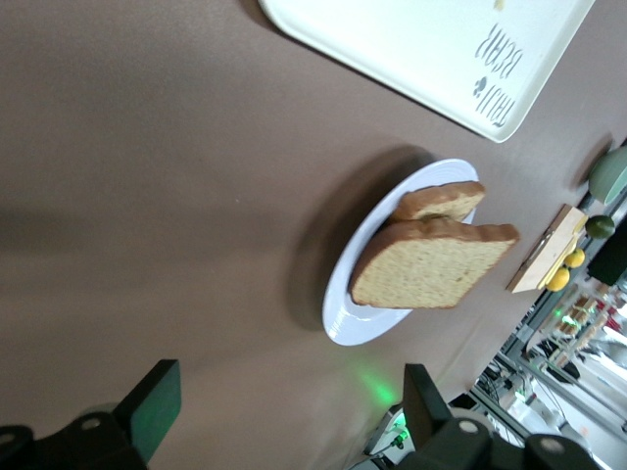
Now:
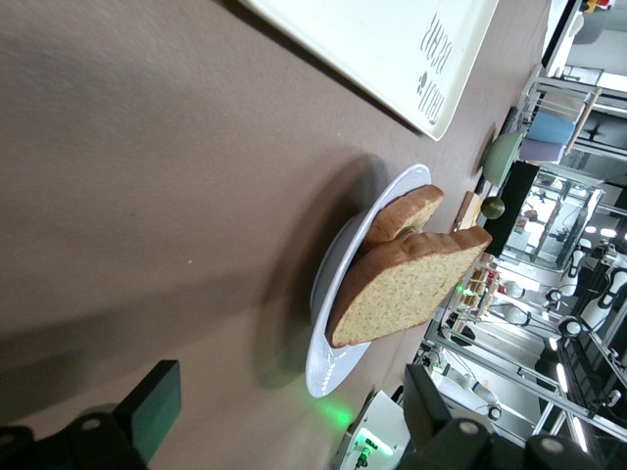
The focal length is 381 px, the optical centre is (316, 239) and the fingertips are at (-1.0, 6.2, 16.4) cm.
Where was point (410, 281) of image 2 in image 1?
[427, 259]
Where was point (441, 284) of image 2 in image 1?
[464, 271]
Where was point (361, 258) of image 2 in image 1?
[382, 230]
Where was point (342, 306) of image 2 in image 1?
[361, 266]
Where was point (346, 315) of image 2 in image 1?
[364, 275]
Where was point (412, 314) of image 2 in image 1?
[436, 294]
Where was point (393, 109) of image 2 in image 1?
[434, 108]
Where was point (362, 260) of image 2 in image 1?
[382, 231]
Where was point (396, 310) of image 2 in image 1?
[415, 285]
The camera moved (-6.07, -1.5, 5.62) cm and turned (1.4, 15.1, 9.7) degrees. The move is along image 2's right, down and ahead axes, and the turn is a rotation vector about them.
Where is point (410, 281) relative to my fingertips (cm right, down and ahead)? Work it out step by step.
Same point in image 1: (427, 259)
Lens distortion: small
Corrected for the turn = (427, 259) rotated by (-1.4, -15.1, -9.7) degrees = (327, 257)
Disparity in x = 327 - 410 = -83 px
Pixels from centre = 327 - 316 = 11 px
Depth = (focal length · move right - pixels from centre · move ahead) / disparity = (381 · (-6.07) - 11 · 5.62) / (-83) = (-2312.67 - 61.82) / (-83) = -2374.49 / (-83) = 28.6 cm
Right of the camera = (x - centre x) · depth / focal length = (410 - 316) · 28.6 / 381 = 7.1 cm
Down from the camera = (y - centre y) · depth / focal length = (281 - 239) · 28.6 / 381 = 3.2 cm
Offset = (right, down, depth) - fingertips = (7.1, 3.2, 28.6) - (-1.0, 6.2, 16.4) = (8.1, -3.0, 12.2) cm
Between the fingers? no
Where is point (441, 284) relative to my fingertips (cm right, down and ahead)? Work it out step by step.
Same point in image 1: (464, 271)
Lens distortion: small
Corrected for the turn = (464, 271) rotated by (-1.4, -15.1, -9.7) degrees = (361, 262)
Disparity in x = 361 - 441 = -80 px
Pixels from centre = 361 - 316 = 45 px
Depth = (focal length · move right - pixels from centre · move ahead) / disparity = (381 · (-6.07) - 45 · 5.62) / (-80) = (-2312.67 - 252.9) / (-80) = -2565.57 / (-80) = 32.1 cm
Right of the camera = (x - centre x) · depth / focal length = (441 - 316) · 32.1 / 381 = 10.5 cm
Down from the camera = (y - centre y) · depth / focal length = (284 - 239) · 32.1 / 381 = 3.8 cm
Offset = (right, down, depth) - fingertips = (10.5, 3.8, 32.1) - (-1.0, 6.2, 16.4) = (11.5, -2.4, 15.7) cm
Between the fingers? no
